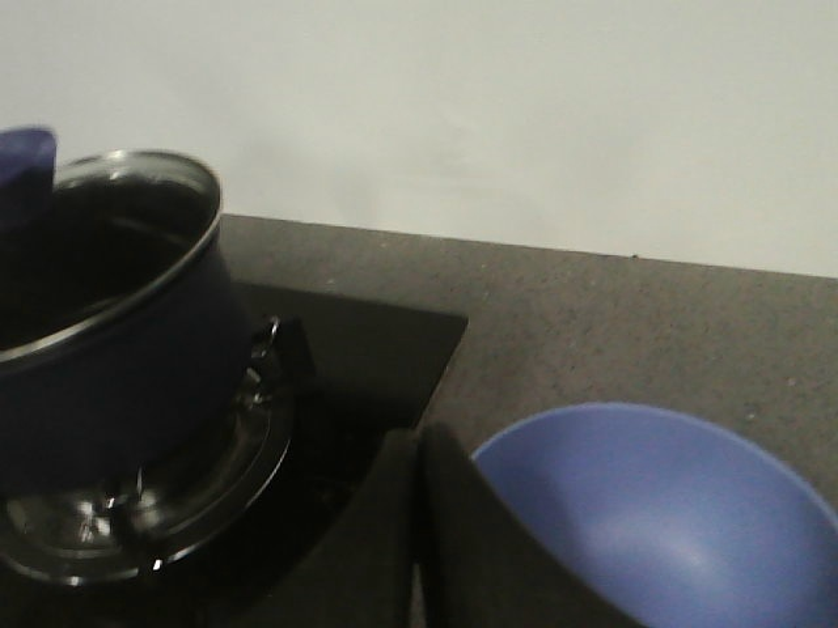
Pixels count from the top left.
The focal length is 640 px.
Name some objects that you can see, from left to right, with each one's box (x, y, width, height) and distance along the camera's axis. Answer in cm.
- black gas stove: [0, 284, 466, 344], 35.2 cm
- blue bowl: [474, 403, 364, 225], 29.5 cm

